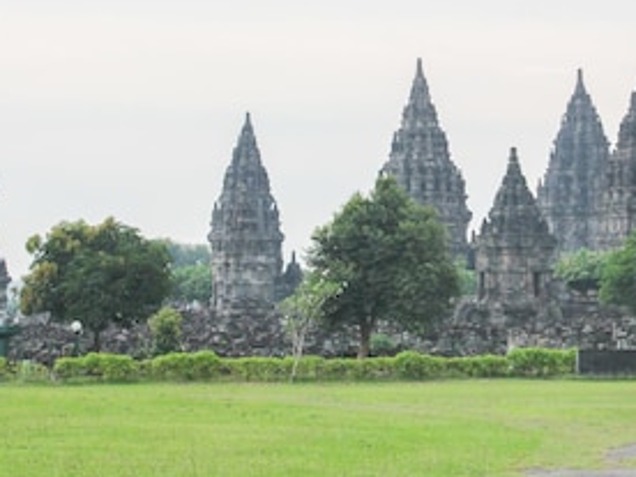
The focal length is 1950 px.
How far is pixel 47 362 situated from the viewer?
61.9 metres

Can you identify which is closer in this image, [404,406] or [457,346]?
[404,406]

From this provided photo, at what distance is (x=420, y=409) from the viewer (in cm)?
3251

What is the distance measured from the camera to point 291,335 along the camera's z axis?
67020 millimetres

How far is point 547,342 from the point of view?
73.3 meters

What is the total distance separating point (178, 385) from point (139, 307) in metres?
22.9

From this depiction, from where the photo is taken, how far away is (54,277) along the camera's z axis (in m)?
67.7

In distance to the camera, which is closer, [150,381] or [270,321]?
[150,381]

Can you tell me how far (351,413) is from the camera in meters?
29.6

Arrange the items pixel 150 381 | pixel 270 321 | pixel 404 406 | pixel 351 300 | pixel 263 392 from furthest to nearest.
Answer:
pixel 270 321, pixel 351 300, pixel 150 381, pixel 263 392, pixel 404 406

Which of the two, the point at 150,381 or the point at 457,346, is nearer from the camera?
the point at 150,381

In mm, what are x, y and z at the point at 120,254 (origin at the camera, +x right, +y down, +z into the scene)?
(-6825, 554, 68552)

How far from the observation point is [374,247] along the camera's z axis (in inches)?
2647

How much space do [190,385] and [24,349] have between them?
2528 cm

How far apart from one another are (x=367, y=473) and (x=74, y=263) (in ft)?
169

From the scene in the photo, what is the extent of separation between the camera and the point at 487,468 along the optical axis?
709 inches

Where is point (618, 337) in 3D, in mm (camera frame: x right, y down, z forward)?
(11323, 3747, 73199)

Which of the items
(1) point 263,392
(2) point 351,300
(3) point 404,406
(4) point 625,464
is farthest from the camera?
(2) point 351,300

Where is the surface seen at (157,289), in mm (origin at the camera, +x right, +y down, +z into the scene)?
(-5576, 1766, 68873)

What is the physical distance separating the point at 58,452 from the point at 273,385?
2765cm

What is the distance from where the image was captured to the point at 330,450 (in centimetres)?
2020

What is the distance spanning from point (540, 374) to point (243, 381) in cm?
943

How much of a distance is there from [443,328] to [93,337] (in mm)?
13644
